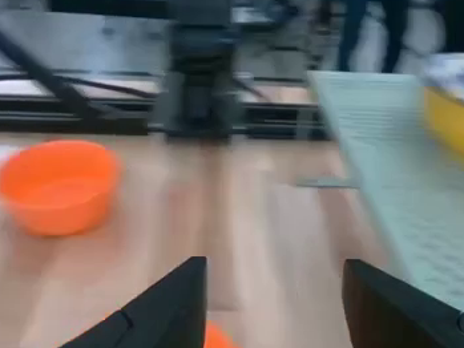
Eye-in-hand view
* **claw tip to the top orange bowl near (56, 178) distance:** 42.0 cm.
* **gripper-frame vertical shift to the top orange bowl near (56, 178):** Down: 8.6 cm.
